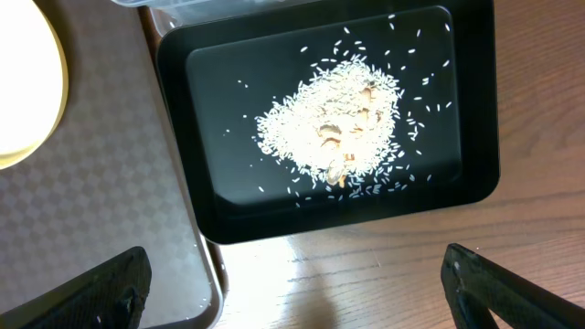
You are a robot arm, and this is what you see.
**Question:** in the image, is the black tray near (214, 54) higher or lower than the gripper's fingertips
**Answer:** In the image, the black tray near (214, 54) appears higher than the gripper's fingertips.

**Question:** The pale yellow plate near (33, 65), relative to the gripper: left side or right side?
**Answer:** Left, that's it.

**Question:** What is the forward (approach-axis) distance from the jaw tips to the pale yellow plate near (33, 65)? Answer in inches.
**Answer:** The pale yellow plate near (33, 65): 8.3 in.

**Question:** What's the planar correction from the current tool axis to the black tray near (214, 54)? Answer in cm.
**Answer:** You'd move 7.1 cm to the left and 4.9 cm up.

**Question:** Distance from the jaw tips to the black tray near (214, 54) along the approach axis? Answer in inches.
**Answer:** 8.6 in ahead.

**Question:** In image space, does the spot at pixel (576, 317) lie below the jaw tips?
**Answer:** Yes.

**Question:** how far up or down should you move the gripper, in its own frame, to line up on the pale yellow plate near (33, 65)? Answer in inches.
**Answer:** It's 1.6 in up in the gripper's frame.

